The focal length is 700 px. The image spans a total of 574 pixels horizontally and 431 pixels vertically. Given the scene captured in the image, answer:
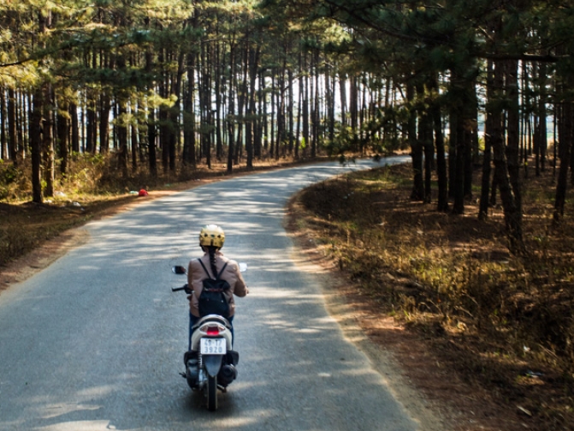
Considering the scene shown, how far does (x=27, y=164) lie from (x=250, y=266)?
70.6ft

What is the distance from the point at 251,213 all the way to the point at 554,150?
30721 mm

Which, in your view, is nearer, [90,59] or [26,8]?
[26,8]

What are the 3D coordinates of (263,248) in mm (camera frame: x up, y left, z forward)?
(-716, 529, 15148)

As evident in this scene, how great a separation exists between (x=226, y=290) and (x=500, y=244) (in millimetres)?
13162

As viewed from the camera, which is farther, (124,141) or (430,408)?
(124,141)

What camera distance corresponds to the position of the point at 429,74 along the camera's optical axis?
10.8 m

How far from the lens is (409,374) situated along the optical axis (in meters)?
7.12

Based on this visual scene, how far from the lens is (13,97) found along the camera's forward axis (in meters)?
35.5

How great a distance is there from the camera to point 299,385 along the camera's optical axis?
21.5ft

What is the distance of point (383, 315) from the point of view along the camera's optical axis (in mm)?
9758

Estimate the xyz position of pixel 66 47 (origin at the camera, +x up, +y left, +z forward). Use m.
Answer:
(4.16, 5.47, 17.00)

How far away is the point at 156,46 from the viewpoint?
2847cm

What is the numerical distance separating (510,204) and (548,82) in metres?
5.64

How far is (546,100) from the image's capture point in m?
11.4

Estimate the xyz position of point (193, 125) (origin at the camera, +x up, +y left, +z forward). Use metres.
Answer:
(4.95, 5.15, 38.39)

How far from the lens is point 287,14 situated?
15.2 meters

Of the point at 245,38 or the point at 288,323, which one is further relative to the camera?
the point at 245,38

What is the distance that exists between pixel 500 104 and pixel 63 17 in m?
16.6

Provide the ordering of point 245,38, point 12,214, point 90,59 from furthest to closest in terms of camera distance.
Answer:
1. point 245,38
2. point 90,59
3. point 12,214

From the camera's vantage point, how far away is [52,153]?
27.0 metres

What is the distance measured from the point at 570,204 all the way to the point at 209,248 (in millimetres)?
25049

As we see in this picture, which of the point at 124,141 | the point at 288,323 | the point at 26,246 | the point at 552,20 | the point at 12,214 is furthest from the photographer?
the point at 124,141
